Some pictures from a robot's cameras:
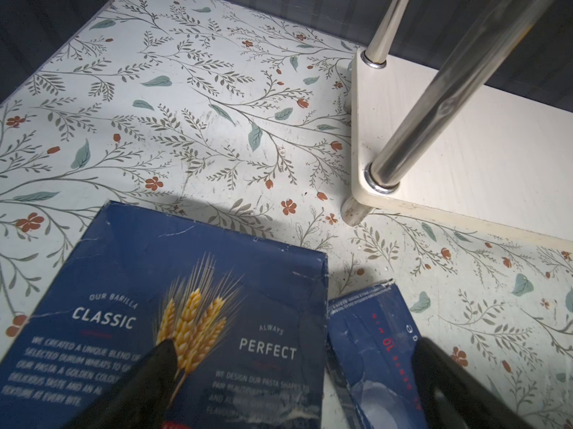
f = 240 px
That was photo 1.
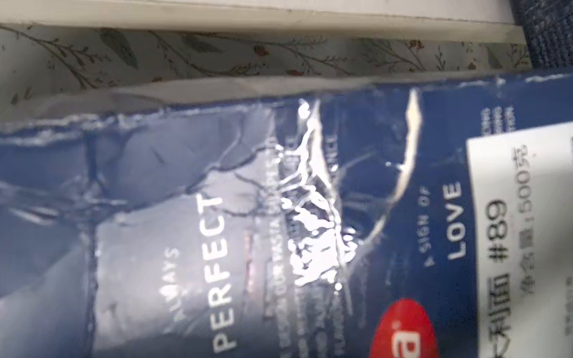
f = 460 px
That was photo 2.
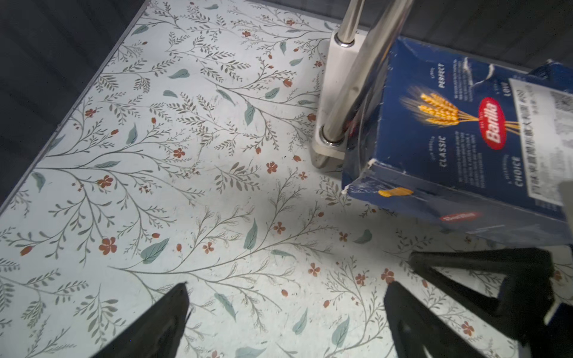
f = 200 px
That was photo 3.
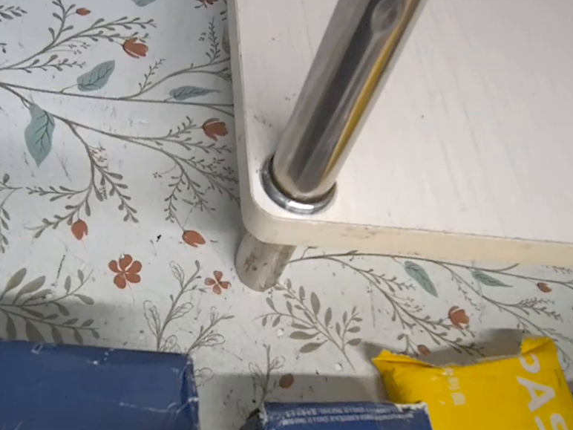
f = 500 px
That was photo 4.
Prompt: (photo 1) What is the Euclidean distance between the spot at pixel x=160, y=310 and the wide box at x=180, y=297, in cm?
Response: 1.1 cm

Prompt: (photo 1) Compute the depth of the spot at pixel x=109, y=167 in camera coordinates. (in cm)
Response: 23.0 cm

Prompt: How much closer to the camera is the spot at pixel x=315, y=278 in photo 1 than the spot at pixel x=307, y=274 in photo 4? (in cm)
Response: 12.1 cm

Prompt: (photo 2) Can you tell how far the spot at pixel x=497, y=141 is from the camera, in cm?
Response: 11.8 cm

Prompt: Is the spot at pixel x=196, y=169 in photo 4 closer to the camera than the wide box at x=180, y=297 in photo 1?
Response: No

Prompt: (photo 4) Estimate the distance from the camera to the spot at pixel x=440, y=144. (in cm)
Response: 24.5 cm

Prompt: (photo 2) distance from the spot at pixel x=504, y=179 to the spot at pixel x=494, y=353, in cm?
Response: 4.1 cm

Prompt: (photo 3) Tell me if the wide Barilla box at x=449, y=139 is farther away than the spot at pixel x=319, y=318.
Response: No

